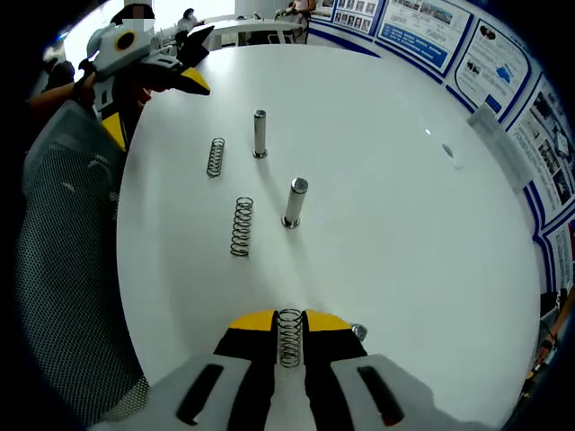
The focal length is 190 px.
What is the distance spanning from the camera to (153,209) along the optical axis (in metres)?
0.165

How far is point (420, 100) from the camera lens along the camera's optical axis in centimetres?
41.2

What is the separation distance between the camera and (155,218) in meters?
0.161

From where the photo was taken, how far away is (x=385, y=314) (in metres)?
0.147

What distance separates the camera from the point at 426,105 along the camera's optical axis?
40.1 cm

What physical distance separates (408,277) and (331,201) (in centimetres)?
11.6

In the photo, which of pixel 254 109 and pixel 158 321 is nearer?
pixel 158 321

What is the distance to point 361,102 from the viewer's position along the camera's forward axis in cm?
30.3

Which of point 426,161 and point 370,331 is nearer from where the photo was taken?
point 370,331

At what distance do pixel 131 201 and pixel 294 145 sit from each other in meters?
0.212

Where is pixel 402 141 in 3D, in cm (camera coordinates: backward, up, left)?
(-26.4, 13.8, -19.0)

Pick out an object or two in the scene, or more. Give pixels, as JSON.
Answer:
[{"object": "grey metal pin", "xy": [357, 332]}]

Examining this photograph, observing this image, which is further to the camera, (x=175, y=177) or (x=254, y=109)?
(x=254, y=109)

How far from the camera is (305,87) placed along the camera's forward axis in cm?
30.1

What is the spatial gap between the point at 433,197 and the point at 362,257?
16.5 cm

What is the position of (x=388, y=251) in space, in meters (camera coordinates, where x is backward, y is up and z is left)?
(-0.175, -0.031, -0.100)

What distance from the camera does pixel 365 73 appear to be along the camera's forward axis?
0.415 meters

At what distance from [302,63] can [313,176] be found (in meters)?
0.415
